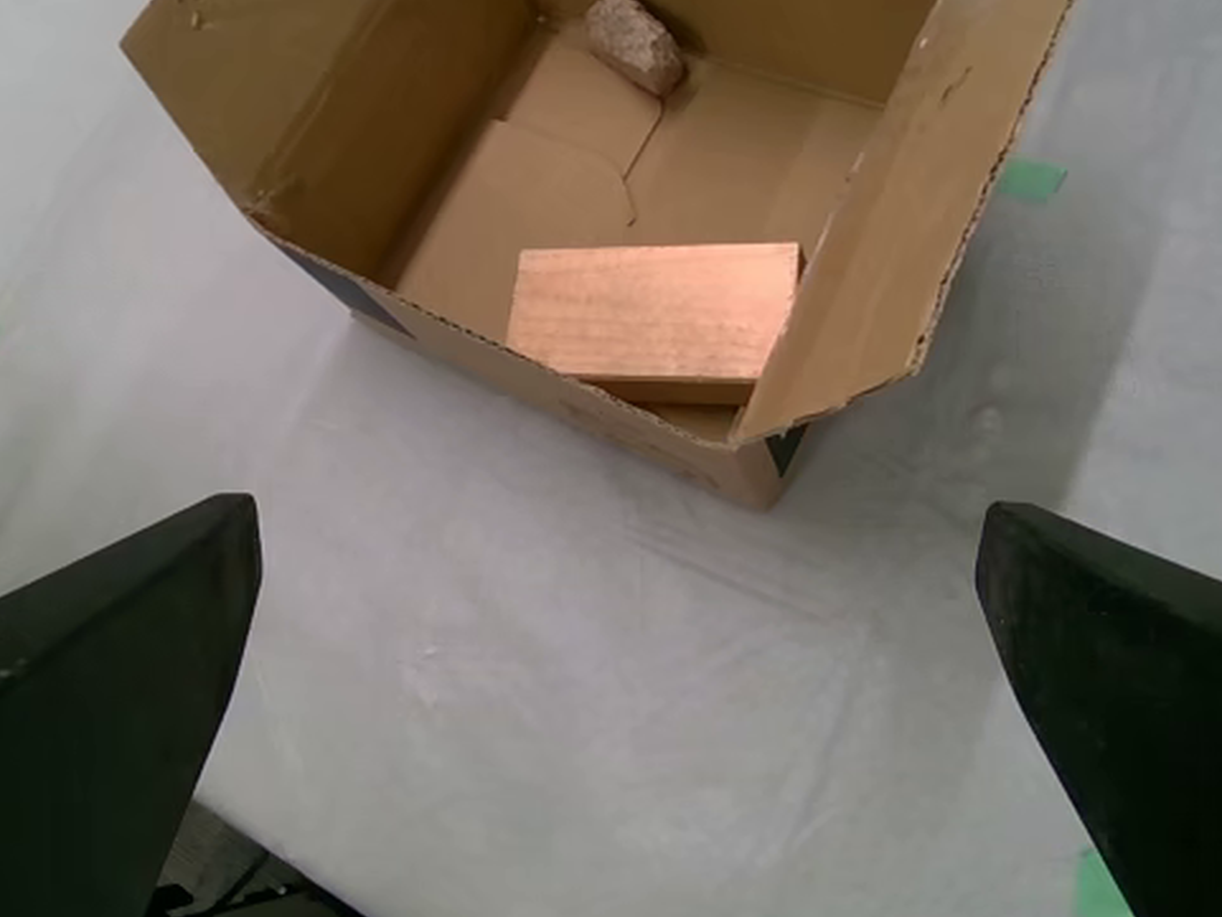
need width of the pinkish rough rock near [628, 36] 0.031 metres.
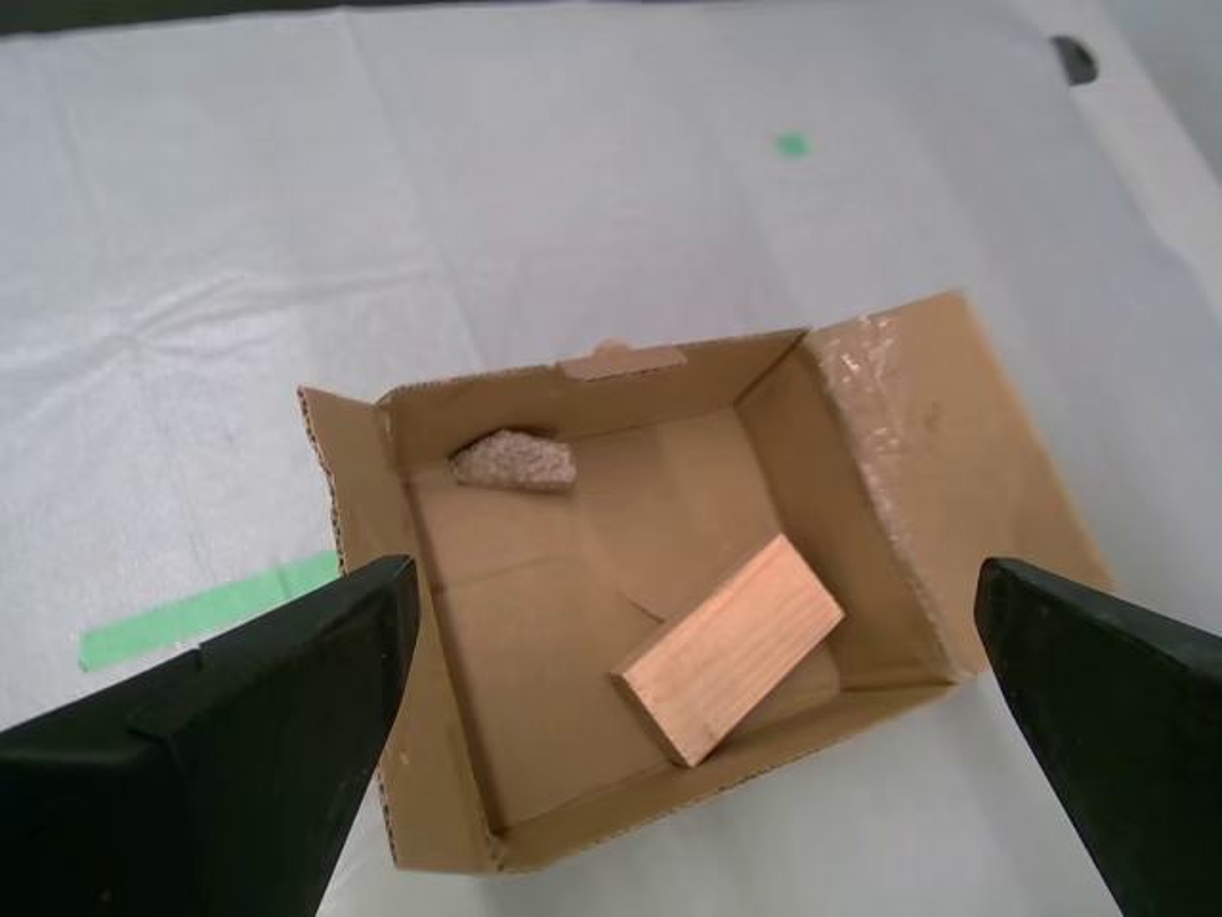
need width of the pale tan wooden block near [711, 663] 0.059 metres.
